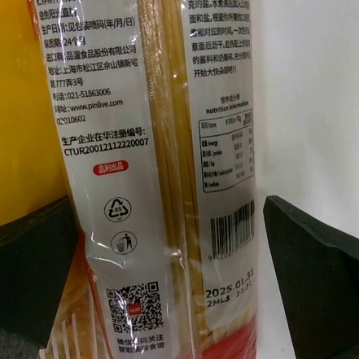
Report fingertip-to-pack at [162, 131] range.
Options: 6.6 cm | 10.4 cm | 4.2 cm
4.2 cm
